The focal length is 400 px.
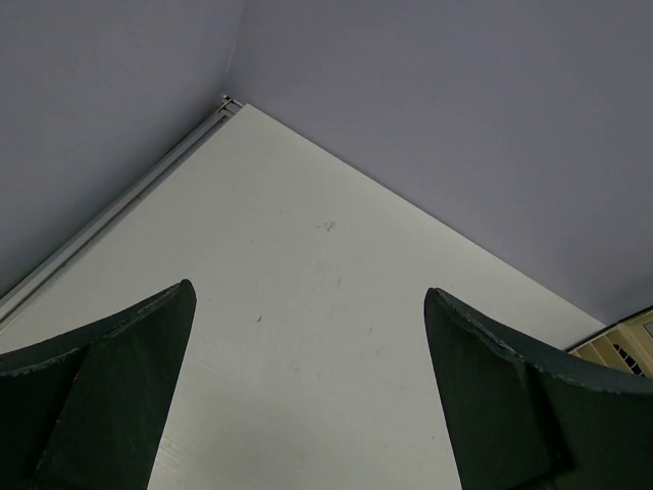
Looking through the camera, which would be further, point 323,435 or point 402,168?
point 402,168

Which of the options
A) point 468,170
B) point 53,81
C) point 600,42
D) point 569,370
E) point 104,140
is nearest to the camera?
point 569,370

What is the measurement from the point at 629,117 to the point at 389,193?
38.9 cm

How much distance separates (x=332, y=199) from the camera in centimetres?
70.9

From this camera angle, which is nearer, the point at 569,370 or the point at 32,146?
the point at 569,370

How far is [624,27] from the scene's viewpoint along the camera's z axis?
0.508 m

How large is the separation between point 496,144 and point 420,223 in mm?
194

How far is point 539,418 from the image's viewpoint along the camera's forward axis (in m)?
0.070

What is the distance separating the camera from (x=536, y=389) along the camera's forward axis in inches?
2.80

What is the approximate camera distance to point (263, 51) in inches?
27.26

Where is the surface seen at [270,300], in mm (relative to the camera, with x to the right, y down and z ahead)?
(-74, 72, 546)

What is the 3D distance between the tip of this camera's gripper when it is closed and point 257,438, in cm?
35.7

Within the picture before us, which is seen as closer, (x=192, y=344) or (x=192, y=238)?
(x=192, y=344)

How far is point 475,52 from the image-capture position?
0.583 metres

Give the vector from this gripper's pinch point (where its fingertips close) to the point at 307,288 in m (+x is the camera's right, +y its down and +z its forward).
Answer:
(-0.019, 0.041, 0.432)

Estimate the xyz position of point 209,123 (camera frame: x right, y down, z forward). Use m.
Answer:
(-0.208, -0.225, 0.719)

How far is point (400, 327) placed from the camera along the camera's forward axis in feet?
1.999

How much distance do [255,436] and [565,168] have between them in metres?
0.620

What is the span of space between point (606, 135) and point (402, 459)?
556 mm

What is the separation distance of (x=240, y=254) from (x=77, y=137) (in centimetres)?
24.2

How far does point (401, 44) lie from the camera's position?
61.0cm

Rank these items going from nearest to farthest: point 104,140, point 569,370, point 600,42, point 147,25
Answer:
point 569,370 → point 147,25 → point 104,140 → point 600,42

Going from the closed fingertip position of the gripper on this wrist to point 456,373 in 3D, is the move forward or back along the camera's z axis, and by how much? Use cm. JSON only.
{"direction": "back", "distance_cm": 3.5}

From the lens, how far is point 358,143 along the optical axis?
74.7cm

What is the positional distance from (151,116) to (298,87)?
275mm

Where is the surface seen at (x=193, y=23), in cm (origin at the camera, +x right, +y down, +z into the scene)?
(-17.4, -29.6, 52.4)

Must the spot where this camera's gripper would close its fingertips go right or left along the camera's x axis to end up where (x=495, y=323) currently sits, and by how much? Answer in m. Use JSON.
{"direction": "right", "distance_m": 0.052}
